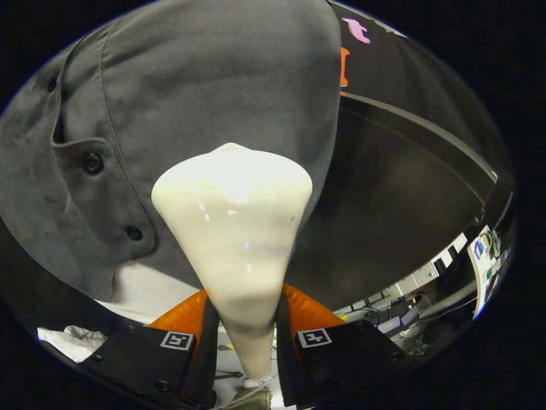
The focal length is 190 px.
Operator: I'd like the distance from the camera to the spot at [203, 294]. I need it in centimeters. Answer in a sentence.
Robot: The depth at the spot at [203, 294] is 11.4 centimetres.
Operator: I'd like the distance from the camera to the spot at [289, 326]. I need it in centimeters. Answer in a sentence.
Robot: The depth at the spot at [289, 326] is 7.8 centimetres.
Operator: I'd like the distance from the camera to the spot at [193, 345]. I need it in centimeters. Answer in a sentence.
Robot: The depth at the spot at [193, 345] is 5.2 centimetres.
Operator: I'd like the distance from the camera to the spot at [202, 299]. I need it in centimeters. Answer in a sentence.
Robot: The depth at the spot at [202, 299] is 10.5 centimetres.
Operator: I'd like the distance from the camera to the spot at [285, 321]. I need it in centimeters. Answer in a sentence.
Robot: The depth at the spot at [285, 321] is 8.4 centimetres.
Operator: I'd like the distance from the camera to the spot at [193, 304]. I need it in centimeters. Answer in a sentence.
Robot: The depth at the spot at [193, 304] is 9.5 centimetres.
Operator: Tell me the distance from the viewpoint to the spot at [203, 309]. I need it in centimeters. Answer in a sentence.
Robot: The spot at [203, 309] sits 9.2 centimetres from the camera.
